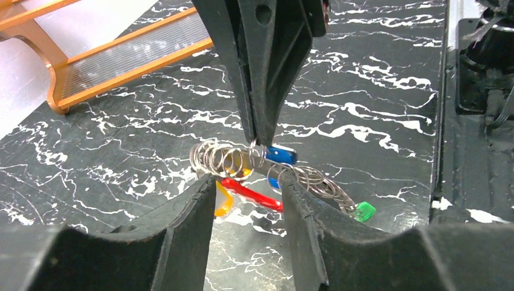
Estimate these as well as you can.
If the gripper's fingertips can travel only 10 cm, is the green tag at (370,210) within reach? Return a boolean. -> false
Toward the blue-headed key at (282,154), how far does the green tag at (370,210) need to go in each camera direction: left/right, up/down, forward/back? Measure in centimeters. No need to be exact. -> left by 9 cm, up by 5 cm, back by 8 cm
